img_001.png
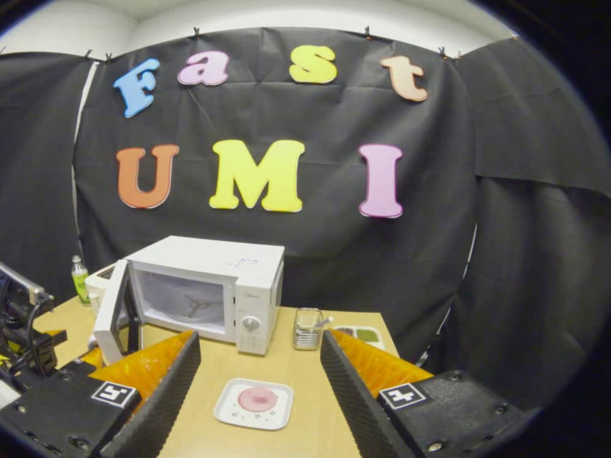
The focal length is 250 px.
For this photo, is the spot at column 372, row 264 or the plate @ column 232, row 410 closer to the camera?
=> the plate @ column 232, row 410
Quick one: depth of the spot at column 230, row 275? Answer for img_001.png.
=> ~50.9 centimeters
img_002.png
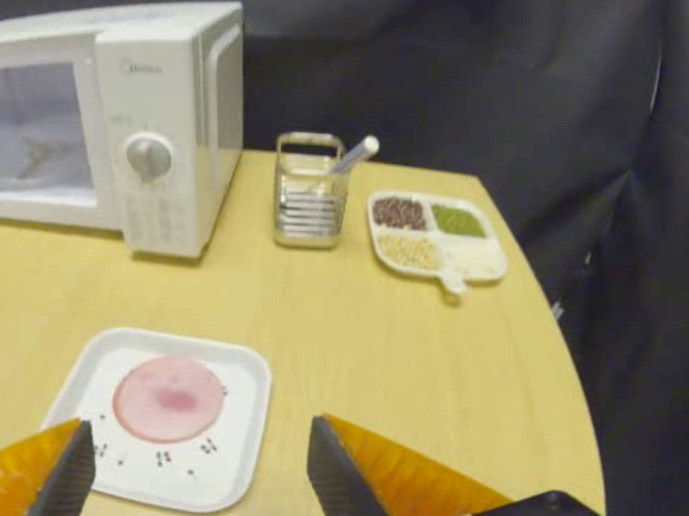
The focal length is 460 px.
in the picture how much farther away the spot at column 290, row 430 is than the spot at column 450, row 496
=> ~19.5 centimeters
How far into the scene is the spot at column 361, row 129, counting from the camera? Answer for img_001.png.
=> ~86.1 centimeters
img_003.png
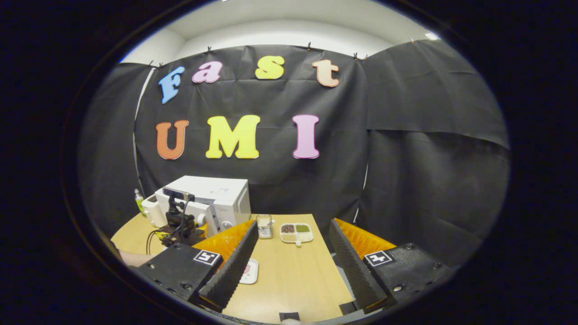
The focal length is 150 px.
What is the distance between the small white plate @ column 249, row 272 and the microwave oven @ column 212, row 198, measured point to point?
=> ~35.4 centimeters
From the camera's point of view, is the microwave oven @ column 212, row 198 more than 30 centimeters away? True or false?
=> true
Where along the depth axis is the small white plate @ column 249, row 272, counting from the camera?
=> ~37.0 centimeters
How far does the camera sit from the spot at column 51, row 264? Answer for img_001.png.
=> ~60.2 centimeters
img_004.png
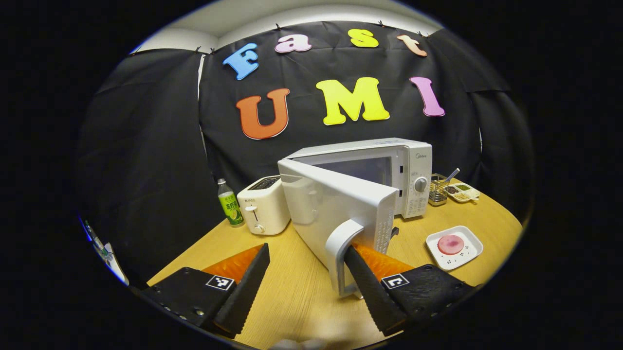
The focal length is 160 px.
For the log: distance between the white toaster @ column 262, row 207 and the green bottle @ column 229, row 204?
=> ~16.0 centimeters
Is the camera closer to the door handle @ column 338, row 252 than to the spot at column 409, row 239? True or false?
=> true
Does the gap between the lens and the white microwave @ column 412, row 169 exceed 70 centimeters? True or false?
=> false
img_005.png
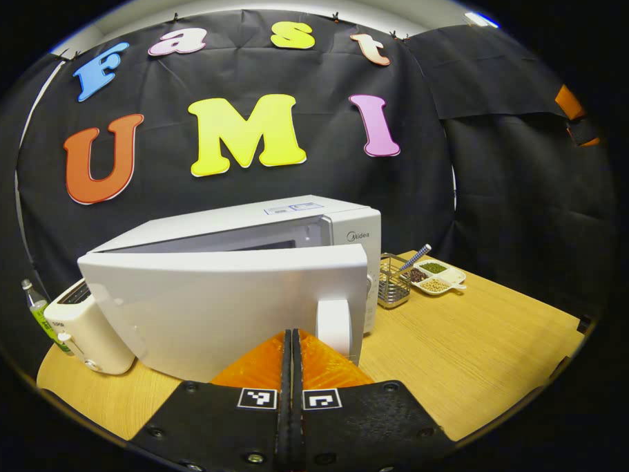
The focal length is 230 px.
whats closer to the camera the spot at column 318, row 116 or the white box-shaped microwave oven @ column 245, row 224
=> the white box-shaped microwave oven @ column 245, row 224
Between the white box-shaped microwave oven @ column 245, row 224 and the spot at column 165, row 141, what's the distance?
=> ~50.4 centimeters
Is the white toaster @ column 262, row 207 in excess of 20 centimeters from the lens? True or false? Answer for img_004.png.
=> true
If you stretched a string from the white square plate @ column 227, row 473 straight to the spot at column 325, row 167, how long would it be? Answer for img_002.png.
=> ~40.3 centimeters
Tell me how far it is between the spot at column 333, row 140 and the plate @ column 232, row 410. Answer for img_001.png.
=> ~99.2 centimeters
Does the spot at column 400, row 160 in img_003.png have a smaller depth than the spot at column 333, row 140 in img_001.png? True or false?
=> true
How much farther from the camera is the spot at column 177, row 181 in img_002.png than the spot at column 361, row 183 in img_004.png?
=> 21.2 centimeters
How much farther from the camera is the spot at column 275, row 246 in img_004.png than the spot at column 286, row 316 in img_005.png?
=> 22.6 centimeters
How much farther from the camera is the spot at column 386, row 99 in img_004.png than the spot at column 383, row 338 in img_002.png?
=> 25.3 centimeters
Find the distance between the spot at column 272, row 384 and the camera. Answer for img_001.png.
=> ~43.6 centimeters
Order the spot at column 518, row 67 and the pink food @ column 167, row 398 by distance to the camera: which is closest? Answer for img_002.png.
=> the pink food @ column 167, row 398
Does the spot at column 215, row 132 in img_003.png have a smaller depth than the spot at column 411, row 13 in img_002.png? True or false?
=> false
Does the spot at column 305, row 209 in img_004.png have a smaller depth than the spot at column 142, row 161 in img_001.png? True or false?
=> true
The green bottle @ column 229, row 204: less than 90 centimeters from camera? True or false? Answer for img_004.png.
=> true
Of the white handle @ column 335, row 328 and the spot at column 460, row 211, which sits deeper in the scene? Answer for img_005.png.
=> the spot at column 460, row 211
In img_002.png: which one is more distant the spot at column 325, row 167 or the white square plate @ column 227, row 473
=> the spot at column 325, row 167
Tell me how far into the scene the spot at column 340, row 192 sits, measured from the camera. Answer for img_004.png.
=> ~15.2 centimeters
